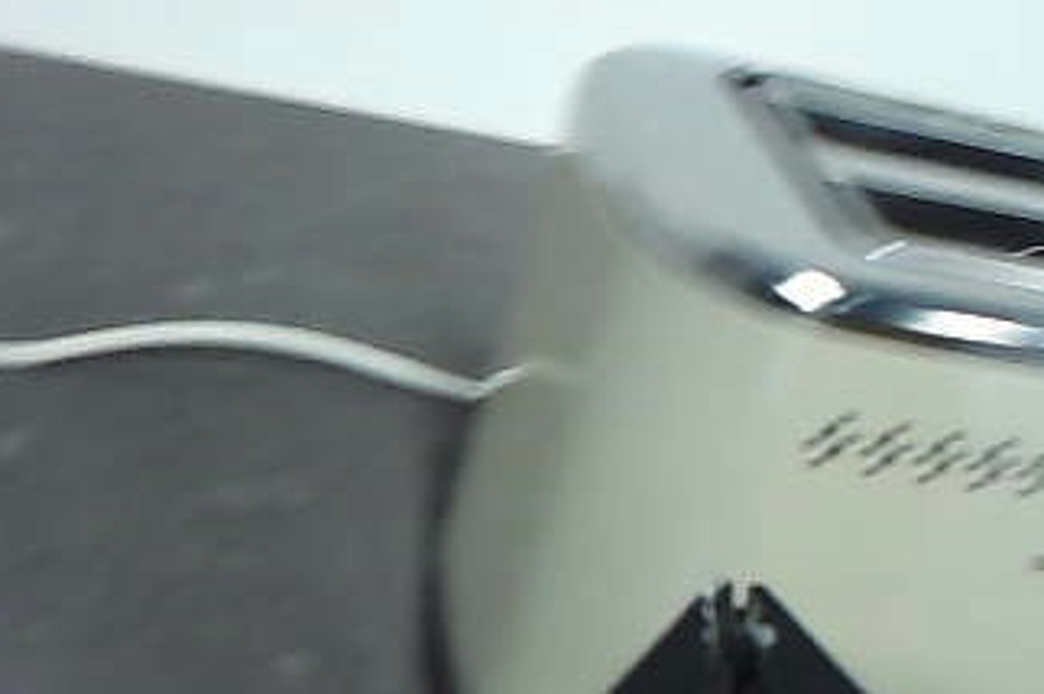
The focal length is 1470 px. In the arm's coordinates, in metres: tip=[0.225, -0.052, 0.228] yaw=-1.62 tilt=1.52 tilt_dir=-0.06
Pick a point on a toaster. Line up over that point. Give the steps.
Toaster: pixel (971, 501)
Going straight down, the gripper lands: below the picture
Gap right in the picture ≈ 0.075 m
Gap up in the picture ≈ 0.175 m
Picture right, in the arm's axes = (cos(yaw), sin(yaw)) = (cos(-1.62), sin(-1.62)) = (-0.049, -0.999)
Picture up, in the arm's axes = (-sin(yaw), cos(yaw)) = (0.999, -0.049)
Move = gap right * picture right + gap up * picture up = 0.075 * (-0.049, -0.999) + 0.175 * (0.999, -0.049) = (0.171, -0.083) m
New position = tip + move = (0.225, -0.052) + (0.171, -0.083) = (0.396, -0.135) m
Distance to move = sqrt(0.171^2 + (-0.083)^2) = 0.190 m
Already lined up (within 0.02 m)? 0.190 >= 0.02, so no
